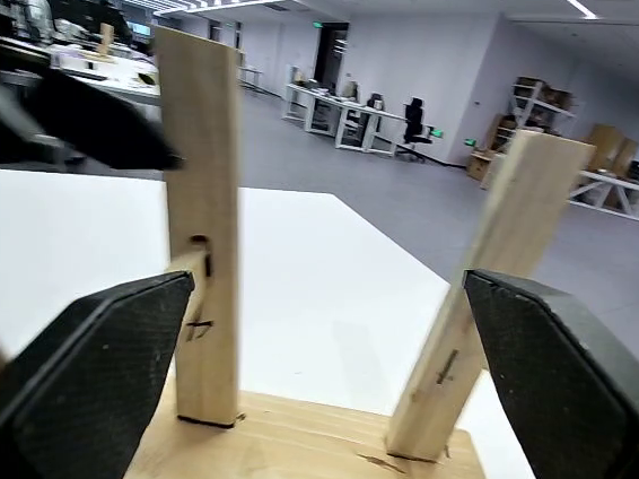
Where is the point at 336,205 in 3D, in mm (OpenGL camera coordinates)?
(39, 75, -758)

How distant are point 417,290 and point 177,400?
35.3cm

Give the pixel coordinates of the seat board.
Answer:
[308,472]

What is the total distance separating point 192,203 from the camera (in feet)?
0.552

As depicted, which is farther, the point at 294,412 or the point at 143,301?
the point at 294,412

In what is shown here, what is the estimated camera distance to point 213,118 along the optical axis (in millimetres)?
154

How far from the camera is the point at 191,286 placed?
10.1 cm

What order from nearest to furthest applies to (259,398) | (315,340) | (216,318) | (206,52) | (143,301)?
1. (143,301)
2. (206,52)
3. (216,318)
4. (259,398)
5. (315,340)

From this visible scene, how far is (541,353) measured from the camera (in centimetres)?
6.4

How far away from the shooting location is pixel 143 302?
0.246 ft

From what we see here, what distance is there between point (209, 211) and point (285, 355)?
18.6cm

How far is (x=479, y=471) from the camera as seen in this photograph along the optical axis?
0.722 ft

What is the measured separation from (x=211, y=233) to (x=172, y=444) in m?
0.135

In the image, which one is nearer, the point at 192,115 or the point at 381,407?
the point at 192,115

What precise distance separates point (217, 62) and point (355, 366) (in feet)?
0.875

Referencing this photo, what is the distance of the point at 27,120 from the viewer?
10.6 centimetres

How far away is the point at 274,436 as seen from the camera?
0.217 m

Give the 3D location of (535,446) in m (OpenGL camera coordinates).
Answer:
(0.042, -0.040, -0.063)
